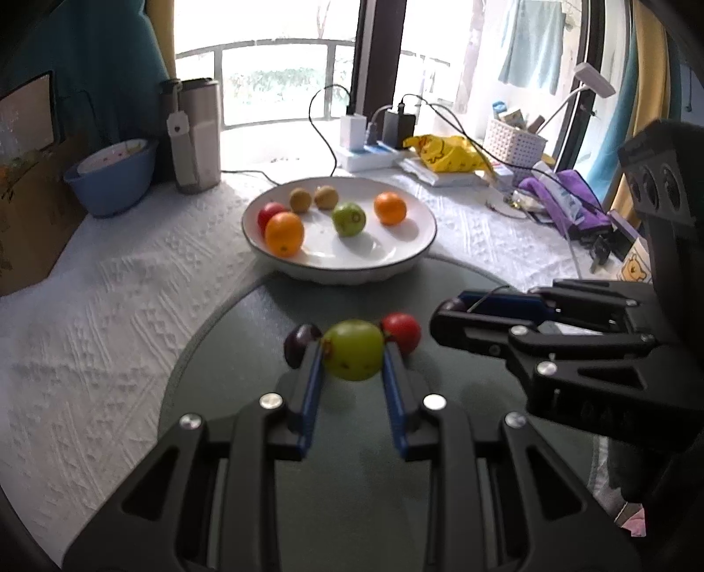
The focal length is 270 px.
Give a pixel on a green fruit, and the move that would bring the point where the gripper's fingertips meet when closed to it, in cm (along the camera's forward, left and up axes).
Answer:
(353, 355), offset (-2.2, -0.2, 0.5)

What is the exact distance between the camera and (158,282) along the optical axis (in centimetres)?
19.7

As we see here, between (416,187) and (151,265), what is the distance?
1.143ft

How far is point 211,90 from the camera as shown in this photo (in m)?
0.239

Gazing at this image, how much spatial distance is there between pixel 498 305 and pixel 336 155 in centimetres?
36.1

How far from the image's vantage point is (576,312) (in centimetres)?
11.0

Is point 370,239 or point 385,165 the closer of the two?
point 370,239

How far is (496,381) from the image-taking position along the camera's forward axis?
0.158 meters

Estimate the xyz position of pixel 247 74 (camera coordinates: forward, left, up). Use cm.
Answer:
(126.8, 67.5, 137.1)

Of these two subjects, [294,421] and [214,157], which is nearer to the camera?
[294,421]

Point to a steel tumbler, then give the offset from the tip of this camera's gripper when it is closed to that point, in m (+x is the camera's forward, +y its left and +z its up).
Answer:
(194, 132), offset (0.127, 0.195, 0.225)

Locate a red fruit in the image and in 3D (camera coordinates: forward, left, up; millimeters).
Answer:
(403, 331), at (156, -31, -28)

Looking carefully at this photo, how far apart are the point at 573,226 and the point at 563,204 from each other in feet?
0.136

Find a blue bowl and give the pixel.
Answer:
[112, 181]

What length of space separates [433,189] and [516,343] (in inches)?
12.84

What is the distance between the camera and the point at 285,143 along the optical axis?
5.188 ft

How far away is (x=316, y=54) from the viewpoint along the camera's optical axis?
1298 millimetres

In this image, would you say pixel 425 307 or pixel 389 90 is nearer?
pixel 425 307

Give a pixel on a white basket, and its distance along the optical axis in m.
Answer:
[515,145], 0.366 m

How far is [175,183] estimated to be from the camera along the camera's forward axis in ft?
1.102

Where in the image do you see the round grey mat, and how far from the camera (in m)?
(229,352), 0.160 m

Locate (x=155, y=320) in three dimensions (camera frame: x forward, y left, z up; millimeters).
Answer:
(169, 152, -29)

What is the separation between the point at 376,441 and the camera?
130 millimetres
